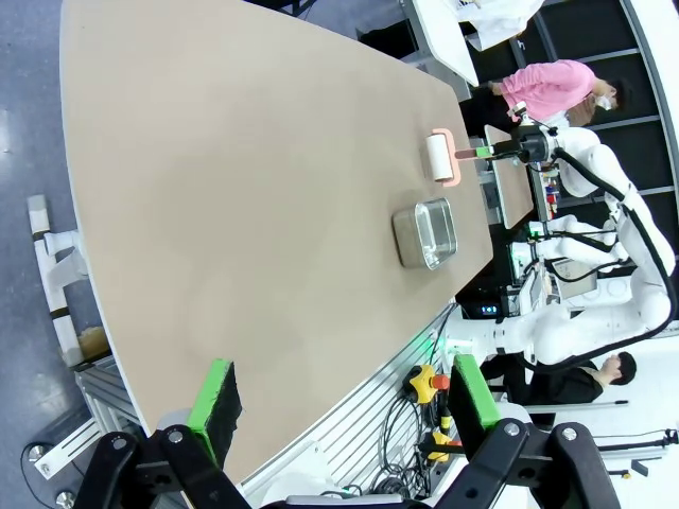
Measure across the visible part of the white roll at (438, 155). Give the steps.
True size ~ 10.6 cm
Opposite edges: (435, 135), (444, 181)
Apparent size = sqrt((444 - 435)**2 + (181 - 135)**2) = 47 px
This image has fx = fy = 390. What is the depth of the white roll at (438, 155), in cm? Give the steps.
Depth = focal length * true size / apparent size = 390 * 10.6 / 47 = 88.0 cm
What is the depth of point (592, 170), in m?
0.73
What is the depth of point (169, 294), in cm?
34.5
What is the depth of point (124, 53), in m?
0.32
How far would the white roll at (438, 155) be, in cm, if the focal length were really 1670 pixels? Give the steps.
Depth = focal length * true size / apparent size = 1670 * 10.6 / 47 = 376.6 cm
